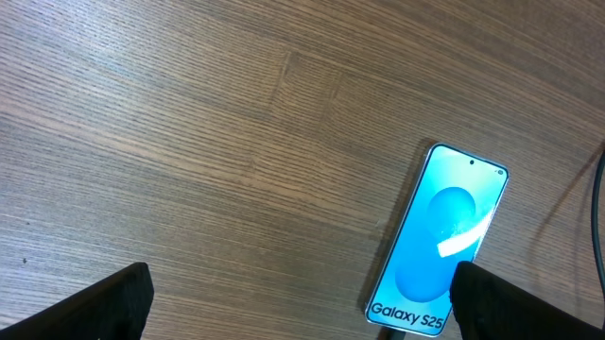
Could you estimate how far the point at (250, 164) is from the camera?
From the lens, the point at (250, 164) is about 209 millimetres away.
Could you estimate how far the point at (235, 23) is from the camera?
From the lens, the point at (235, 23) is about 194 millimetres away.
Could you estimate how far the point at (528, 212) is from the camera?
From the lens, the point at (528, 212) is about 254 millimetres away.
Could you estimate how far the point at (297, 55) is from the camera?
From the lens, the point at (297, 55) is about 203 millimetres away.
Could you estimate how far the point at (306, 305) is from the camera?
From the lens, the point at (306, 305) is about 232 millimetres away.
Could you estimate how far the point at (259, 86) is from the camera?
From the lens, the point at (259, 86) is about 202 millimetres away.
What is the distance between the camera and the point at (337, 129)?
The distance from the camera to the point at (337, 129) is 215 millimetres.
